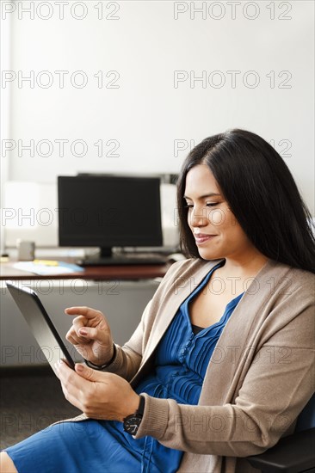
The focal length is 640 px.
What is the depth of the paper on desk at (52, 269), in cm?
350.4
